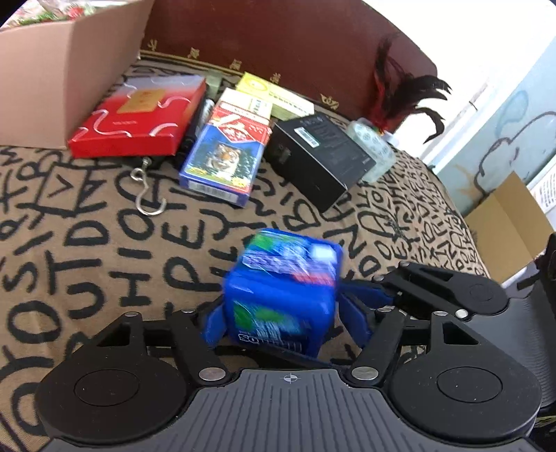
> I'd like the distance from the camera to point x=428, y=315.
Point x=428, y=315 sits about 13.8cm away.
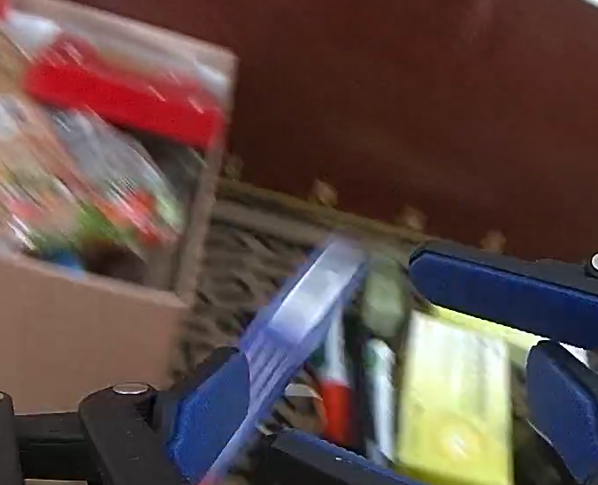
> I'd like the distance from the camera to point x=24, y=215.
Point x=24, y=215 sits about 21.9cm away.
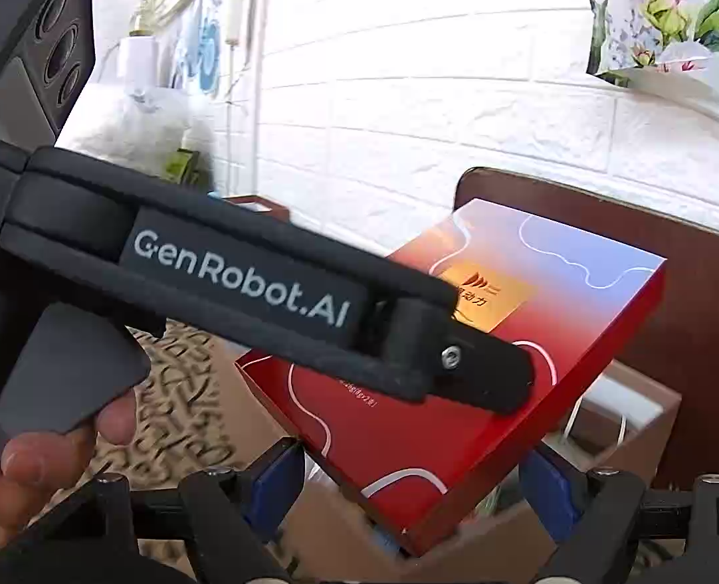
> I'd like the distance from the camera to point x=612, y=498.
Point x=612, y=498 sits about 7.5cm away.
